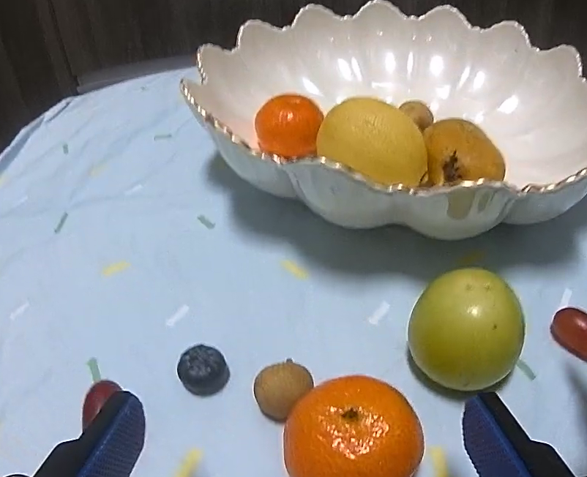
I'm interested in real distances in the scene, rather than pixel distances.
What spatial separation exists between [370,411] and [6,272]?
23.2cm

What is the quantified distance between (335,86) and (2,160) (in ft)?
0.972

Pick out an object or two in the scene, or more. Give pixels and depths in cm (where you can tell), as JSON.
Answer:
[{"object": "pale blue cloth", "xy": [30, 290], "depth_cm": 22.7}, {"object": "brownish pear-like fruit", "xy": [462, 152], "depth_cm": 22.4}, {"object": "lemon", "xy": [370, 141], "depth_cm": 22.2}, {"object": "small tan round fruit", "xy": [418, 115]}]

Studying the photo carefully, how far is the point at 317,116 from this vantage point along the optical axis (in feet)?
0.909

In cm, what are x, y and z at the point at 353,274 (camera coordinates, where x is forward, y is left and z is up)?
(22.4, -3.0, -1.8)

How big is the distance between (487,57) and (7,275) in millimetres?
395

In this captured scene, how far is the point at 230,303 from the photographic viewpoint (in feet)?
0.706

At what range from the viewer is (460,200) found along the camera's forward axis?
0.568ft

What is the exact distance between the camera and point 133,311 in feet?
0.702

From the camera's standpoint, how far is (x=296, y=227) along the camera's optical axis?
0.832ft

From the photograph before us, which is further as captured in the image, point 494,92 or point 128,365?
point 494,92

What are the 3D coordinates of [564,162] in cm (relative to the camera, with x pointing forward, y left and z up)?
(24.8, -17.2, 5.2)

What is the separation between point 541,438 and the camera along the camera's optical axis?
0.147 meters

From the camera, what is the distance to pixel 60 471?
6.7cm

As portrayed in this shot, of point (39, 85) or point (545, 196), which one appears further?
point (39, 85)

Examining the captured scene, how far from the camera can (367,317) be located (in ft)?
0.668

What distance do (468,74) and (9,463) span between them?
1.351 feet
